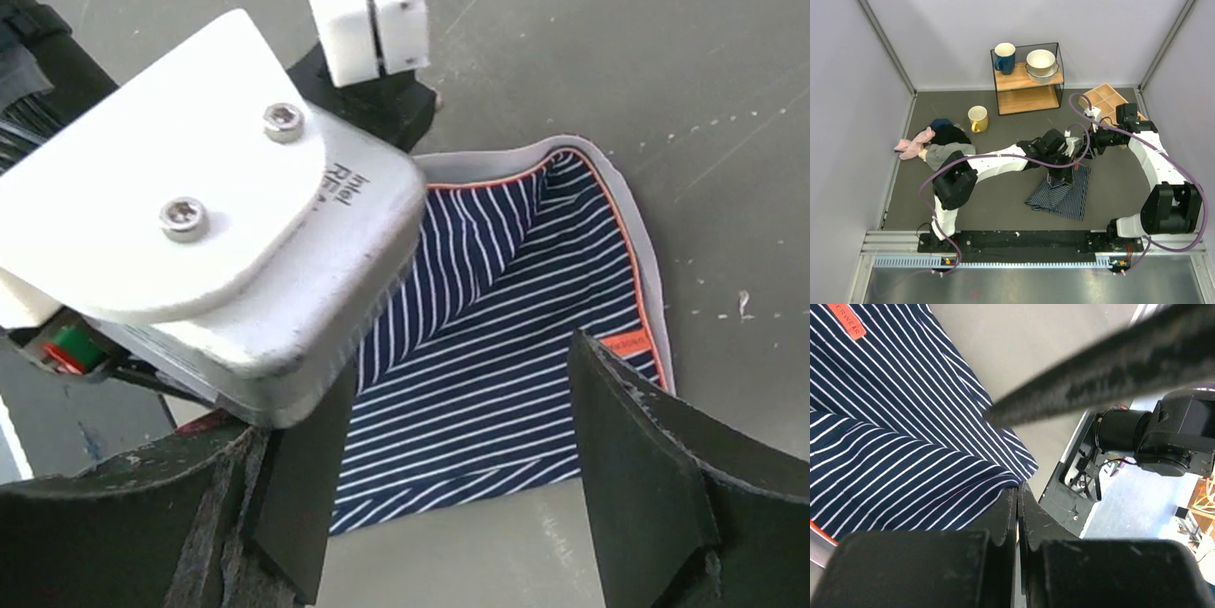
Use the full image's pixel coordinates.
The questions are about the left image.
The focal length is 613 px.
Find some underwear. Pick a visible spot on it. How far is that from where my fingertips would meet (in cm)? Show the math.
Where the fingertips would meet: at (461, 350), depth ~ 14.9 cm
Underwear: at (492, 310), depth ~ 30.6 cm
Forward = object depth - fingertip depth = 30.6 - 14.9 = 15.7 cm
Right of the fingertips ~ 1.2 cm
Down from the fingertips ~ 0.2 cm
Total distance = sqrt(forward**2 + right**2 + down**2) = sqrt(15.7**2 + 1.2**2 + 0.2**2) = 15.7 cm
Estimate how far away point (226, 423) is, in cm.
9.1
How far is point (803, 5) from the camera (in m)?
0.27
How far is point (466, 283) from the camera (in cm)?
29.5
